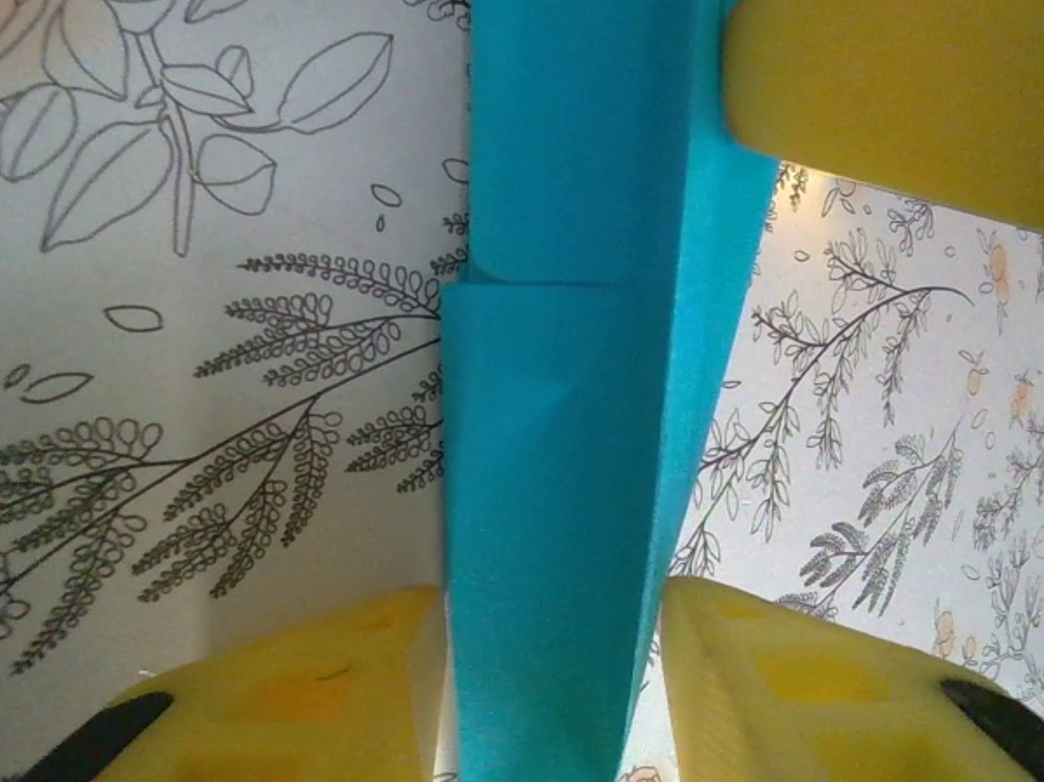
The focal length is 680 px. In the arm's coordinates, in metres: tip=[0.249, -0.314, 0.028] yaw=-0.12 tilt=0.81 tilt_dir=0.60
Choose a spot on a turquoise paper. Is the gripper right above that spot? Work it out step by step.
Turquoise paper: at (591, 316)
Spot straight below the gripper: (554, 613)
Offset right in the image ≈ -0.001 m
Offset up in the image ≈ 0.040 m
Image right, in the arm's axes = (cos(yaw), sin(yaw)) = (cos(-0.12), sin(-0.12)) = (0.993, -0.120)
Image up, in the arm's axes = (-sin(yaw), cos(yaw)) = (0.120, 0.993)
Move = offset right · image right + offset up · image up = -0.001 · (0.993, -0.120) + 0.040 · (0.120, 0.993) = (0.004, 0.040) m
Target = tip + move = (0.249, -0.314) + (0.004, 0.040) = (0.253, -0.274) m
Distance to move = √(0.004² + 0.040²) = 0.040 m
Lined up (within 0.02 m)? 0.040 ≥ 0.02, so no
